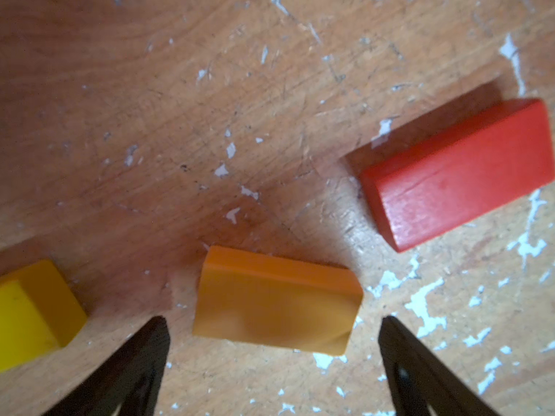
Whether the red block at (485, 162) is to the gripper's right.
Yes
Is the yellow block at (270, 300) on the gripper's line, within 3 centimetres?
Yes
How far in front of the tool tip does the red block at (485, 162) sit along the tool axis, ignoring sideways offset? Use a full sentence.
Counting only the direction the gripper points, the red block at (485, 162) is ahead of the jaw tips by 16 millimetres.
